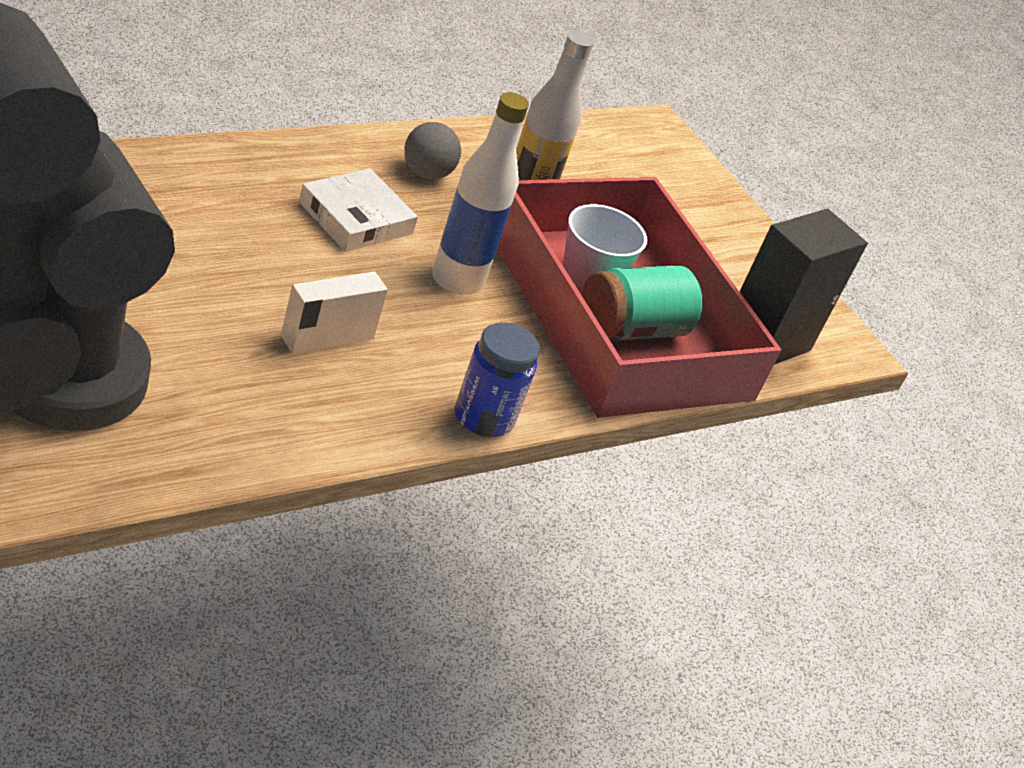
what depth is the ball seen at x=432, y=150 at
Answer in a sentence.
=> The ball seen at x=432, y=150 appears at a camera distance of 5.8 ft.
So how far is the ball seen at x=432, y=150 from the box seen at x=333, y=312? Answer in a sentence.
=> The real-world distance between the ball seen at x=432, y=150 and the box seen at x=333, y=312 is approximately 1.1 ft.
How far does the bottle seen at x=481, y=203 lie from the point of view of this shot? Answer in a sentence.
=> The depth of the bottle seen at x=481, y=203 is 5.2 ft.
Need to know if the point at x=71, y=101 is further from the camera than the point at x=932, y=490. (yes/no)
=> No
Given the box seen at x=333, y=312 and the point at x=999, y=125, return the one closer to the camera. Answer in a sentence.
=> Between the box seen at x=333, y=312 and the point at x=999, y=125, the one more in the foreground is the box seen at x=333, y=312.
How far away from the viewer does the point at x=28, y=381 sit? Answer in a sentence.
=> The depth of the point at x=28, y=381 is 4.4 ft.
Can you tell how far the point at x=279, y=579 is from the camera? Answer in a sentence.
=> The z-distance from the camera to the point at x=279, y=579 is 7.3 ft.
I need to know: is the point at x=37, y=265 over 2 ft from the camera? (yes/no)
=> Yes
